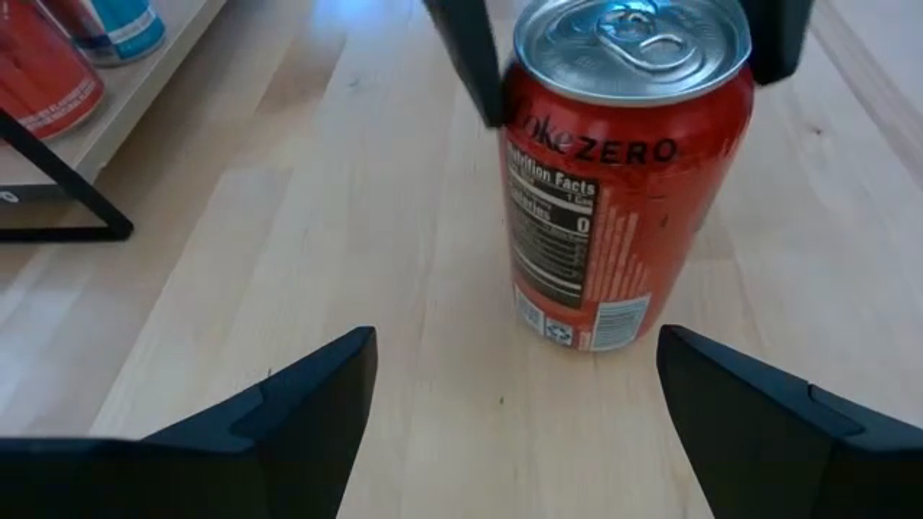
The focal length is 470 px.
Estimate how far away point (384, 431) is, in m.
0.185
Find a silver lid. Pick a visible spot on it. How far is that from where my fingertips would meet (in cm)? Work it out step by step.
Where the fingertips would meet: at (508, 346), depth ≈ 11.0 cm
Silver lid: at (623, 52), depth ≈ 10.8 cm
Forward = object depth - fingertip depth = 10.8 - 11.0 = -0.2 cm
Right of the fingertips ≈ 2.7 cm
Down from the fingertips ≈ -6.8 cm
Total distance = √(forward² + right² + down²) = √((-0.2)² + 2.7² + (-6.8)²) = 7.3 cm
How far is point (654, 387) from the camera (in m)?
0.184
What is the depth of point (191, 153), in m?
0.303
